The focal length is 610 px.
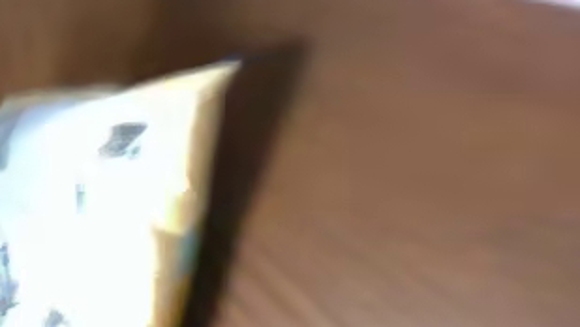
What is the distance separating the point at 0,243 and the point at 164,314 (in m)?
0.077

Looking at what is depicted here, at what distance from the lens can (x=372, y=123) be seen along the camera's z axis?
0.765 ft

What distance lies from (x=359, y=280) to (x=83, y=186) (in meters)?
0.117

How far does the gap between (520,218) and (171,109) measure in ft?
0.405

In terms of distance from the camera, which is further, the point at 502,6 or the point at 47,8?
the point at 47,8

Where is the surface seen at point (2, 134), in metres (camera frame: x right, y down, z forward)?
(-0.119, -0.012, 0.242)

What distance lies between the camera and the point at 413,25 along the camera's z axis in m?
0.231

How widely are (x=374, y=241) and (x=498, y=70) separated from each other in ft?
0.233

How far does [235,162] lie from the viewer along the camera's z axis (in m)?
0.269

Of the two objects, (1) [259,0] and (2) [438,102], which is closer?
(2) [438,102]

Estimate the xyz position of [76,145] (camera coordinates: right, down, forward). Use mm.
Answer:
(-84, -7, 231)

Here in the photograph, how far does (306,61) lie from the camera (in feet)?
0.843

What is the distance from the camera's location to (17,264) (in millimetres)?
253

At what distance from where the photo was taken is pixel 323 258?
23.4 cm

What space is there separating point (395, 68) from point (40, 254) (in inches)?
6.56

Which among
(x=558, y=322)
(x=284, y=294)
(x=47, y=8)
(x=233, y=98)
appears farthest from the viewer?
(x=47, y=8)

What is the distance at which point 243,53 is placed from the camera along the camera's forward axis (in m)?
0.279

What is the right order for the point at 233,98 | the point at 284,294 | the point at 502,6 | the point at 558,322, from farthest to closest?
the point at 233,98
the point at 284,294
the point at 502,6
the point at 558,322

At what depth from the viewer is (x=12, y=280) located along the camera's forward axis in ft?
0.832

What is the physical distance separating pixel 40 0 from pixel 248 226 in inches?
9.77

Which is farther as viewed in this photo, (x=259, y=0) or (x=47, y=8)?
(x=47, y=8)

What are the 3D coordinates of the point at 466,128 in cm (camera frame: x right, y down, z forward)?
(5.8, -1.1, 21.2)

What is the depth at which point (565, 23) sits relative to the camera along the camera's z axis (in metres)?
0.201
